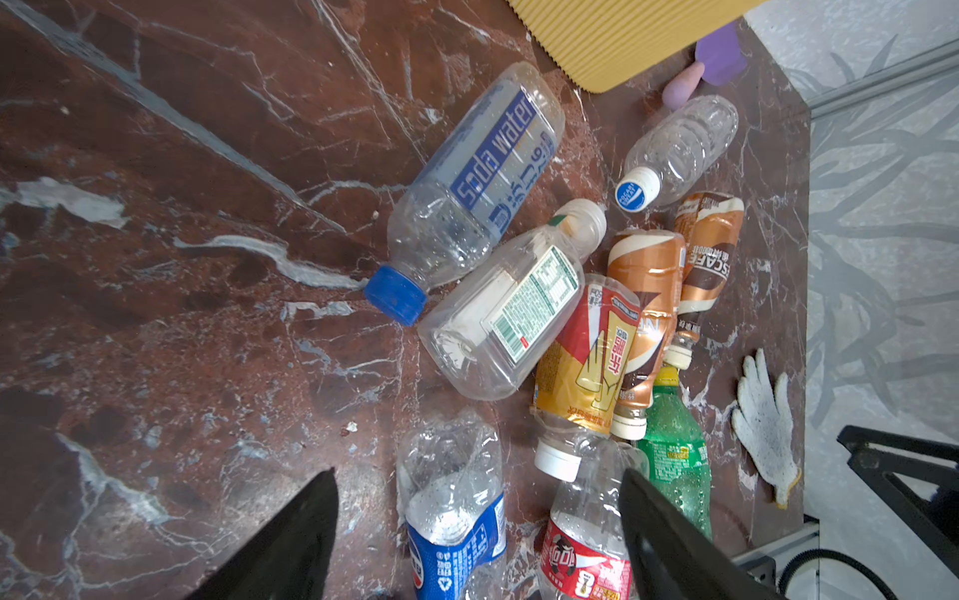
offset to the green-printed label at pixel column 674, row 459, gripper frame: 17.3 centimetres right, 15.9 centimetres down and 13.9 centimetres forward
